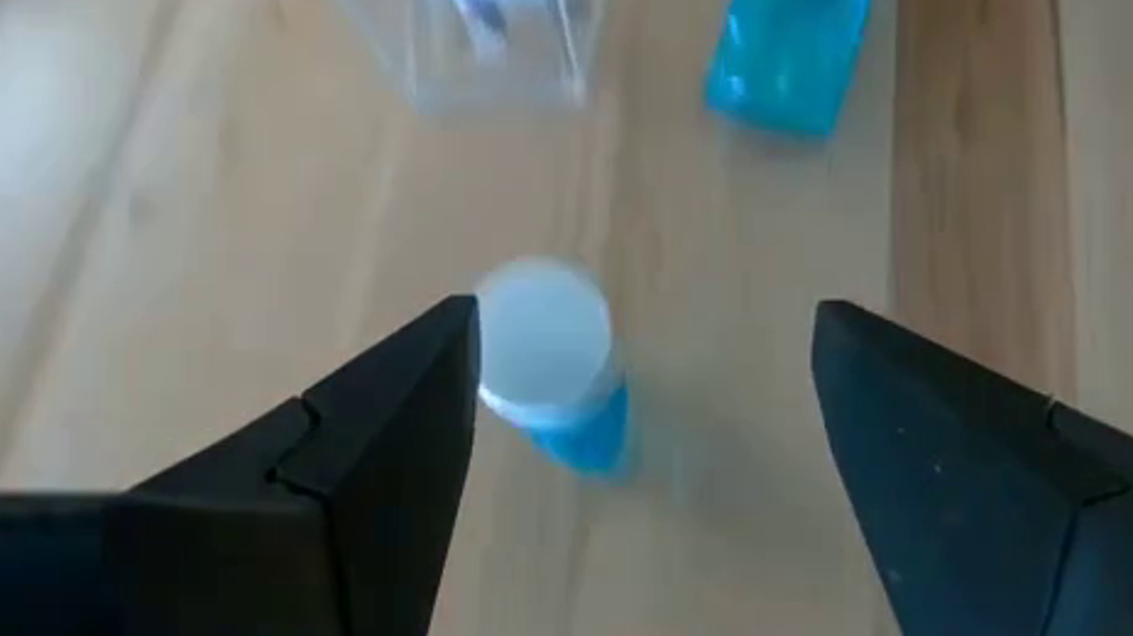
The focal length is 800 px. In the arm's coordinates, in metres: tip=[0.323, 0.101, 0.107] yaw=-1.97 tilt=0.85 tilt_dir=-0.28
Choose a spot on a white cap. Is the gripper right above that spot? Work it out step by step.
White cap: pixel (546, 370)
Going straight down, the gripper lands at: (673, 479)
Offset right in the image ≈ -0.017 m
Offset up in the image ≈ 0.001 m
Image right, in the arm's axes = (cos(yaw), sin(yaw)) = (cos(-1.97), sin(-1.97)) = (-0.389, -0.921)
Image up, in the arm's axes = (-sin(yaw), cos(yaw)) = (0.921, -0.389)
Move = offset right × image right + offset up × image up = -0.017 × (-0.389, -0.921) + 0.001 × (0.921, -0.389) = (0.008, 0.015) m
Goal = tip + move = (0.323, 0.101) + (0.008, 0.015) = (0.331, 0.116) m
Length of the move = √(0.008² + 0.015²) = 0.017 m
Lined up (within 0.02 m)? 0.017 < 0.02, so yes
